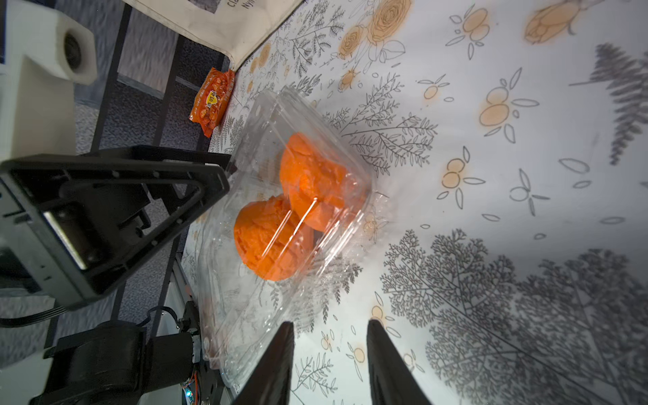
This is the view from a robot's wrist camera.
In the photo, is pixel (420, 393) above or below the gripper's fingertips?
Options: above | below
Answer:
below
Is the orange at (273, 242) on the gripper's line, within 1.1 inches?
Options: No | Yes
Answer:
No
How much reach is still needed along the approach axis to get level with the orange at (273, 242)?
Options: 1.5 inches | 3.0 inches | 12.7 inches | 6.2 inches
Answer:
3.0 inches
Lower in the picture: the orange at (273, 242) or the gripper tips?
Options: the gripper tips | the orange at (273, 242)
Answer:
the gripper tips
